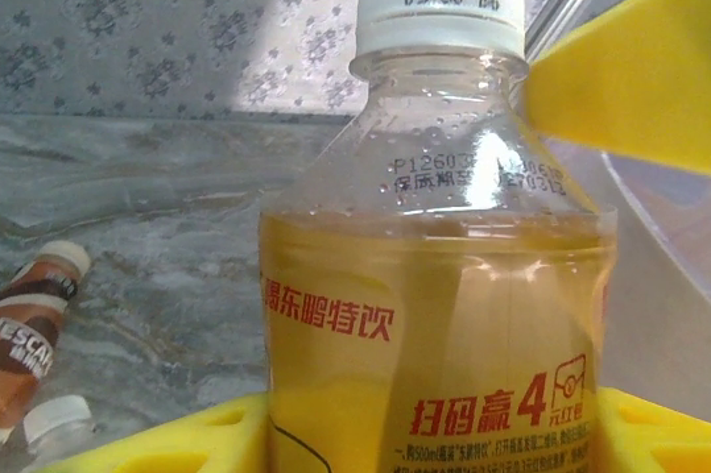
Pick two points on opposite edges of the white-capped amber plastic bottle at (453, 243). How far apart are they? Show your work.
True size ≈ 5.3 cm
Opposite edges: (260, 243), (615, 243)
Size in the image = 615 − 260 = 355 px
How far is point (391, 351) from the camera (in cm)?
6.6
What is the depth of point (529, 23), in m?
0.811
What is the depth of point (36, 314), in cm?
30.4
